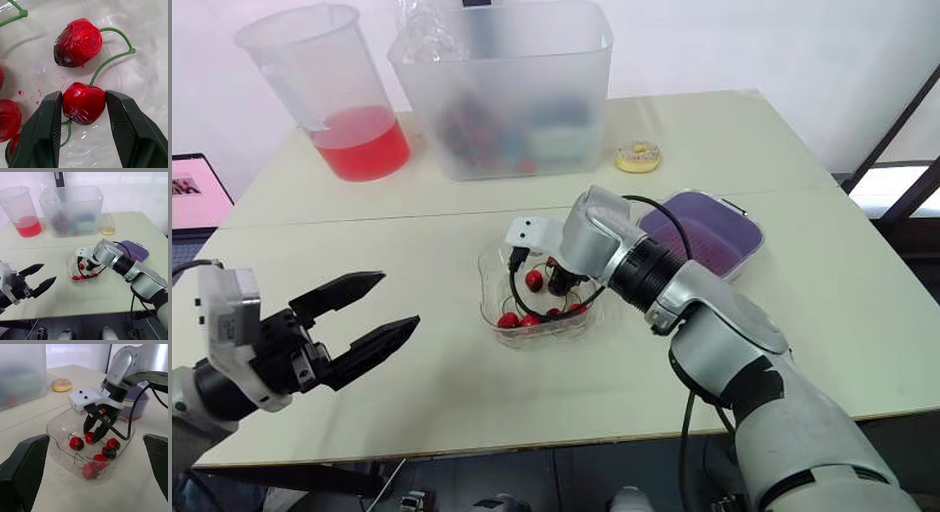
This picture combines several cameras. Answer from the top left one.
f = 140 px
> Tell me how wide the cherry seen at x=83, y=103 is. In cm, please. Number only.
2.9
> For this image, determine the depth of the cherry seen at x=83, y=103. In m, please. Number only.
0.092
